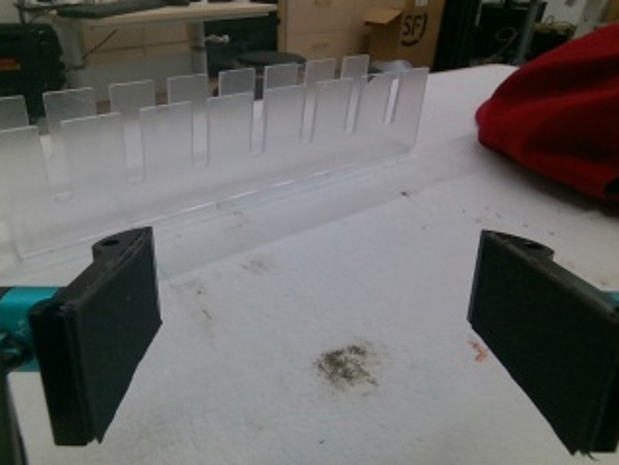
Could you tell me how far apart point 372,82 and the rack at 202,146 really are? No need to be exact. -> 13 cm
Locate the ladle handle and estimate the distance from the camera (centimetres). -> I don't see any ladle handle in this image.
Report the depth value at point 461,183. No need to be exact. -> 34 cm
